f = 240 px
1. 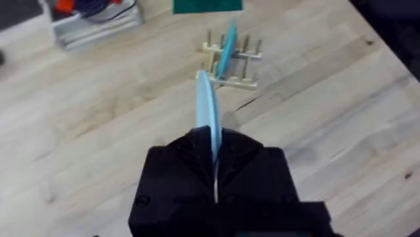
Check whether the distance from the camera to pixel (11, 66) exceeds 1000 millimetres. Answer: No
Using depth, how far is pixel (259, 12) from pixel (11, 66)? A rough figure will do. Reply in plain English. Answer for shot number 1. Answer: From pixel (259, 12) to pixel (11, 66) it is 559 millimetres.
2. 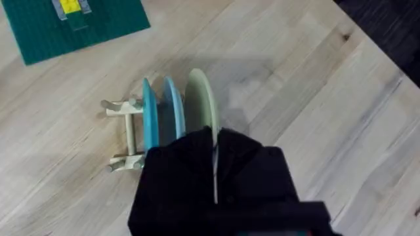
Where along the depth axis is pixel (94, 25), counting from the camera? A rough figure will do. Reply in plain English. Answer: The depth of pixel (94, 25) is 313 millimetres.
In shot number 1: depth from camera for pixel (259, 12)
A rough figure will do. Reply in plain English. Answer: In camera coordinates, pixel (259, 12) has a depth of 553 millimetres.
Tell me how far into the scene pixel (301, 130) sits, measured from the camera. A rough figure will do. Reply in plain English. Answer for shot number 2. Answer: Along the camera's viewing axis, pixel (301, 130) is 345 millimetres out.
